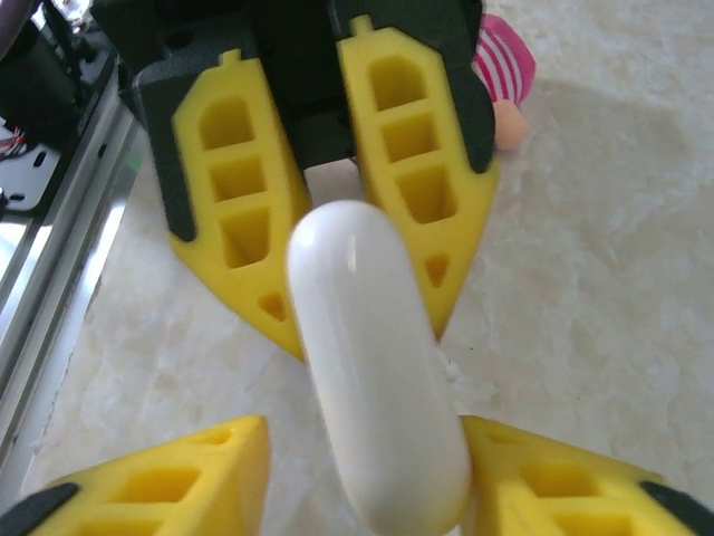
**Need to know how much deeper the point at x=657, y=415 is than the point at x=367, y=32.**
19.1 cm

**i need the depth for the point at x=228, y=180**
8.9 cm

**How distant is the point at x=636, y=422 from the point at x=657, y=415?**
1.6 cm

